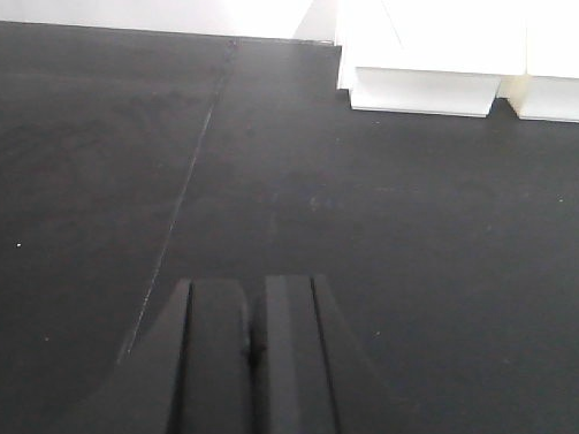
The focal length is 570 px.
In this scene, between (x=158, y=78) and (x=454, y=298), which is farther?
(x=158, y=78)

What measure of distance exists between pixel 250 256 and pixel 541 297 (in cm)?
17.8

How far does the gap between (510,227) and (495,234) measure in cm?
1.6

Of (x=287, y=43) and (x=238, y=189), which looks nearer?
(x=238, y=189)

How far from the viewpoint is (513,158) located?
495 mm

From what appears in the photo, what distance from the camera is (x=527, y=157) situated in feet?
1.63

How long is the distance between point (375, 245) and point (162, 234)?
5.62 inches

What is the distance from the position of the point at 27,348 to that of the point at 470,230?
291 millimetres

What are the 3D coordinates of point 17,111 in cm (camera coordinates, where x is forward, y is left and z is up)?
(50.7, 25.2, 9.8)

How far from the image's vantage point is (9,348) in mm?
290

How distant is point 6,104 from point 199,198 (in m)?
0.24

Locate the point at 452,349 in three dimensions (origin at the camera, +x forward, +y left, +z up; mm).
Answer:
(319, -87, -71)

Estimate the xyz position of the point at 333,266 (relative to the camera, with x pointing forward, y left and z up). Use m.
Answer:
(0.364, -0.027, -0.031)

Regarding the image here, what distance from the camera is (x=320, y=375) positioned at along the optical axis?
8.6 centimetres

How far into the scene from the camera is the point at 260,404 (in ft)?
0.27

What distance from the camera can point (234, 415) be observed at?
7.9cm

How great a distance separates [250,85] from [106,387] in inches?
21.08

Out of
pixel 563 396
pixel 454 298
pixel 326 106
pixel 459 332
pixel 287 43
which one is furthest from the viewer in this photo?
pixel 287 43

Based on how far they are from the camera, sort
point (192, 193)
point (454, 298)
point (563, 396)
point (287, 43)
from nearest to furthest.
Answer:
point (563, 396)
point (454, 298)
point (192, 193)
point (287, 43)

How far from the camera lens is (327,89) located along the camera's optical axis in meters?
0.59

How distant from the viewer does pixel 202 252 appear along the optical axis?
36.6 cm

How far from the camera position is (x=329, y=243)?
0.38 meters

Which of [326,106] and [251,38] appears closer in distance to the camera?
[326,106]
